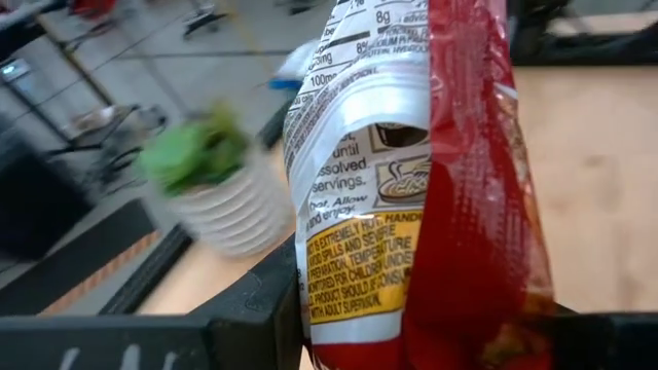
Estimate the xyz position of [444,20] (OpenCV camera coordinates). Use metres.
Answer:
(0.024, -0.035, 0.070)

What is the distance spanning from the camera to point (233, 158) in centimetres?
36.9

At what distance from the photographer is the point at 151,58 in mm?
4052

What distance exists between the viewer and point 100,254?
5.931ft

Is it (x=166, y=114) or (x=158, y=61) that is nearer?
(x=166, y=114)

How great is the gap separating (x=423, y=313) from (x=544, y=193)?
398mm

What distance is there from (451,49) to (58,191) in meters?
2.512

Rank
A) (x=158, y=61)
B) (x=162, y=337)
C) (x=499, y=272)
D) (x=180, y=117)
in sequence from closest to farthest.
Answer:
(x=162, y=337)
(x=499, y=272)
(x=180, y=117)
(x=158, y=61)

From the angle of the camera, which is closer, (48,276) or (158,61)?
(48,276)

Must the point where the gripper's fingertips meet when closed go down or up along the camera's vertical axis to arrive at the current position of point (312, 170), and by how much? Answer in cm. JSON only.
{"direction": "up", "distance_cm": 2.4}

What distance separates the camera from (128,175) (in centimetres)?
230.4

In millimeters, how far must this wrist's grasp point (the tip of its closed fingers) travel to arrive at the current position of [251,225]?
308

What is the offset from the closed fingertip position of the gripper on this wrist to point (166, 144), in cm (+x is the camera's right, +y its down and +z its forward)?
(-19.6, -6.9, 26.3)

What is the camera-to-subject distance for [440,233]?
0.199 ft

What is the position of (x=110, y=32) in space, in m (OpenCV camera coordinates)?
(-3.201, -2.262, 4.772)

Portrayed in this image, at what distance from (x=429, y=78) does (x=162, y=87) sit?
3738mm

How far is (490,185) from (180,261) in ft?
1.570

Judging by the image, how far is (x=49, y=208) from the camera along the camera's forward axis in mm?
1937

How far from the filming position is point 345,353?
0.069 metres

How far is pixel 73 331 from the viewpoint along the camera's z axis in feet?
0.115

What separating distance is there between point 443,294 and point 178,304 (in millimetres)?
429

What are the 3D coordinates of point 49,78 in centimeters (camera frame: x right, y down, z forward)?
(-227.6, -88.8, 266.3)

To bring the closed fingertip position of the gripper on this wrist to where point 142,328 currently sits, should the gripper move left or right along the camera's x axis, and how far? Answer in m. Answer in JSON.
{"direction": "left", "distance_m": 0.030}

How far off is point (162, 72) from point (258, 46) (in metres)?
1.118

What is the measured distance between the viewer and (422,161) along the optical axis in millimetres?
69

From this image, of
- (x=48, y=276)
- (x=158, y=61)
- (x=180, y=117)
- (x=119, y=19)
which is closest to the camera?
(x=48, y=276)
